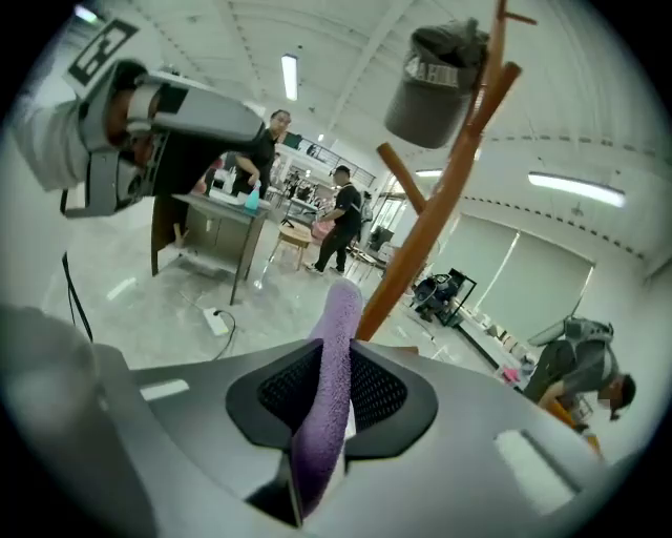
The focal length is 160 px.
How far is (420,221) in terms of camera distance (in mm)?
160

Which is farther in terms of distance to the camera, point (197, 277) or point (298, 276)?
point (298, 276)

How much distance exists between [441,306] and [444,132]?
2851 millimetres

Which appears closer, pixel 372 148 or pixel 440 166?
pixel 440 166

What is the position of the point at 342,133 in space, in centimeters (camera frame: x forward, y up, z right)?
(320.1, 314.5, 14.3)

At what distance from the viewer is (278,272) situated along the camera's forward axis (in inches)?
74.58

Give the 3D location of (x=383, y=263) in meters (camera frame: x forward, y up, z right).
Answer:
(4.430, 0.028, 1.340)

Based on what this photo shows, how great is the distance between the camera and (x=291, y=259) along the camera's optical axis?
7.851ft

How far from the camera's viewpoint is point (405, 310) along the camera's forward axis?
96.42 inches

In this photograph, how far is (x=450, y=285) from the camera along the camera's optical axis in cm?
222.9

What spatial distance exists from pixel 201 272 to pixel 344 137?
4.04m

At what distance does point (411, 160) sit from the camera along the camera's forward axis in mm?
3016

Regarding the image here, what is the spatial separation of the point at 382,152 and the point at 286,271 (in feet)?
6.51

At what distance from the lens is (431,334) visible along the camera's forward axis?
2.07 metres

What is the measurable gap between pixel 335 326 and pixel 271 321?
1299mm

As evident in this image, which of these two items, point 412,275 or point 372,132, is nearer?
point 412,275

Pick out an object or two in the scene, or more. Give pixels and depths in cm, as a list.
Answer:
- purple fleecy cloth [331, 348]: 8.9 cm

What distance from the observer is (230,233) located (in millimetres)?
1236
